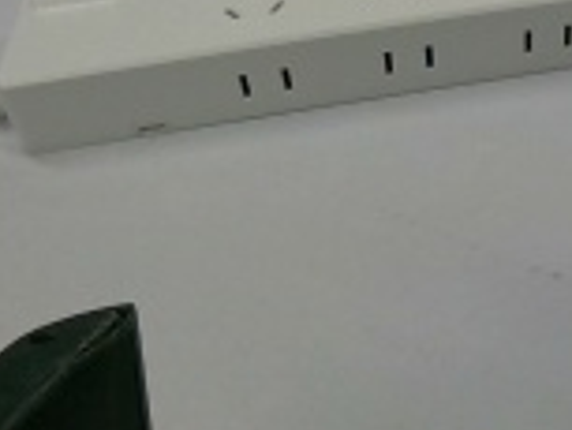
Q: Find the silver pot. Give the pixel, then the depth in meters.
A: I'd need a view that shows the silver pot, and this one doesn't.
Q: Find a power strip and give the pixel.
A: [349, 5]
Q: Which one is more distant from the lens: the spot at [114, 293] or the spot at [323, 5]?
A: The spot at [323, 5].
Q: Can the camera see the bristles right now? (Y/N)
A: N.
